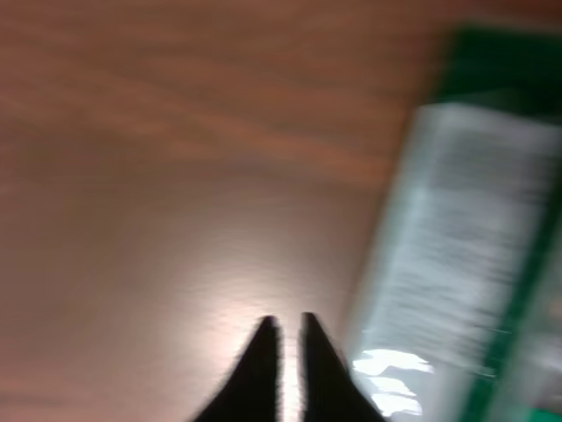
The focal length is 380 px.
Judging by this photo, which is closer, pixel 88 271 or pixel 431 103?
pixel 431 103

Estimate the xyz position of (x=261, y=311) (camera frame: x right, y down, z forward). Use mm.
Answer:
(-11, 55, 210)

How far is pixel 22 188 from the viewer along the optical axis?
0.247 metres

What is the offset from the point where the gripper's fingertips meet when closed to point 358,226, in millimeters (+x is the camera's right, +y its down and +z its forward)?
(39, -26, 98)

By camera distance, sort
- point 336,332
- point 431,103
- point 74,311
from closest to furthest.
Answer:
point 431,103 < point 336,332 < point 74,311

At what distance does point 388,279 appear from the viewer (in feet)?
0.628

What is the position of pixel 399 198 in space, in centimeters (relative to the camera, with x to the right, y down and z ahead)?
(5.9, -0.6, 18.7)

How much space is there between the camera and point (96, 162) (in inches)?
9.09

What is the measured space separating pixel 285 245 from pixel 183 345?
0.088 m

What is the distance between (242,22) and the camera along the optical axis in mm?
200

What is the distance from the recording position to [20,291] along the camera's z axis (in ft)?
0.836

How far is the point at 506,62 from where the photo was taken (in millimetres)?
170

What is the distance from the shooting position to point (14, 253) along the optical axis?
0.253 metres

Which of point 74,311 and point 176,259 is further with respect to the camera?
point 74,311

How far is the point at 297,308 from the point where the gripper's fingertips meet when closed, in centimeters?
11.2

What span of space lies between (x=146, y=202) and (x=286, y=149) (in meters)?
0.089

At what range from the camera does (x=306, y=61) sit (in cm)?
19.4

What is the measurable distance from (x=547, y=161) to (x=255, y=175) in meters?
0.139

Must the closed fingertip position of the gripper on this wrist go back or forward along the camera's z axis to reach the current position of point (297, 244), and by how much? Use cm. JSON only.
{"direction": "forward", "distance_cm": 10.7}

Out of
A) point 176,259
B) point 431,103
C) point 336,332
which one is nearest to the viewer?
point 431,103

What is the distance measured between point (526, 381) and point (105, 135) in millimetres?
260

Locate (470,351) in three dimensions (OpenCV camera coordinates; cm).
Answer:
(9.2, 6.8, 18.4)

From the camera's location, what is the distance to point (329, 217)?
0.197 meters

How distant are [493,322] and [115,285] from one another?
8.32 inches

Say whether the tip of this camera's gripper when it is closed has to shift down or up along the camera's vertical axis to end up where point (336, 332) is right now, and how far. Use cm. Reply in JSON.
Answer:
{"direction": "down", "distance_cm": 3.0}

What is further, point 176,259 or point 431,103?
point 176,259

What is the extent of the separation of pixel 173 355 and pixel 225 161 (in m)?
0.120
